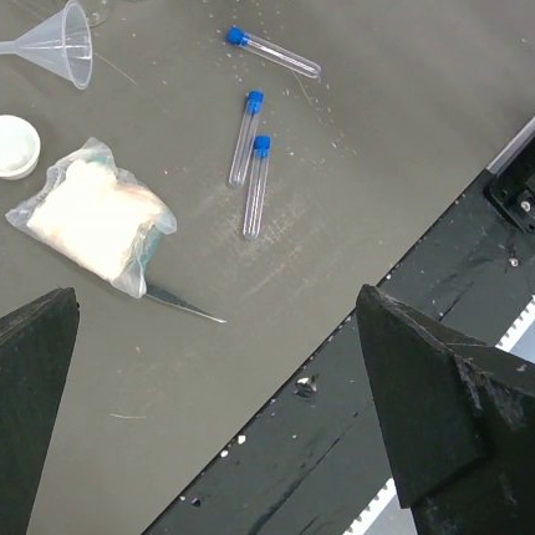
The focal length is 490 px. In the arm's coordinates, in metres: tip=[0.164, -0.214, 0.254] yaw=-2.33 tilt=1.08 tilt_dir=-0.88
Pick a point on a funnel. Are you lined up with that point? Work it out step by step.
Funnel: at (57, 44)
Spot straight below the gripper: (156, 319)
Error right in the picture ≈ -0.077 m
Error up in the picture ≈ 0.190 m
Picture right, in the arm's axes = (cos(yaw), sin(yaw)) = (cos(-2.33), sin(-2.33)) = (-0.688, -0.725)
Picture up, in the arm's axes = (-sin(yaw), cos(yaw)) = (0.725, -0.688)
Move = error right * picture right + error up * picture up = -0.077 * (-0.688, -0.725) + 0.190 * (0.725, -0.688) = (0.191, -0.075) m
Target = tip + move = (0.164, -0.214) + (0.191, -0.075) = (0.355, -0.289) m
Length of the move = sqrt(0.191^2 + (-0.075)^2) = 0.205 m
Lined up (within 0.02 m)? 0.205 >= 0.02, so no
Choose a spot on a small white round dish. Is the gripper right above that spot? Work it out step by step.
Small white round dish: at (4, 143)
Spot straight below the gripper: (156, 319)
Error right in the picture ≈ -0.113 m
Error up in the picture ≈ 0.122 m
Picture right, in the arm's axes = (cos(yaw), sin(yaw)) = (cos(-2.33), sin(-2.33)) = (-0.688, -0.725)
Picture up, in the arm's axes = (-sin(yaw), cos(yaw)) = (0.725, -0.688)
Move = error right * picture right + error up * picture up = -0.113 * (-0.688, -0.725) + 0.122 * (0.725, -0.688) = (0.166, -0.002) m
Target = tip + move = (0.164, -0.214) + (0.166, -0.002) = (0.330, -0.216) m
Length of the move = sqrt(0.166^2 + (-0.002)^2) = 0.166 m
Lined up (within 0.02 m)? 0.166 >= 0.02, so no
